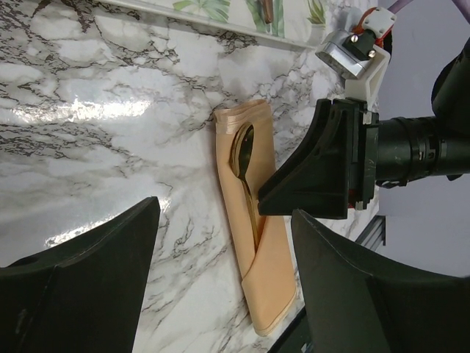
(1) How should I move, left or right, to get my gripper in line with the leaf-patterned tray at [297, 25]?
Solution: right
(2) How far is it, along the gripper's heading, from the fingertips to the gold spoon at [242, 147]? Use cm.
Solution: 11.0
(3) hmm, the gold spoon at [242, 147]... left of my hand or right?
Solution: right
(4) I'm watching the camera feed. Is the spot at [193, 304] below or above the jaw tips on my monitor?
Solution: below
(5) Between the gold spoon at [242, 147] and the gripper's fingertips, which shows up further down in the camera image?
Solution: the gripper's fingertips
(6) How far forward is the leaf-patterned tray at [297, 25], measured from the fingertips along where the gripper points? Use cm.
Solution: 31.5
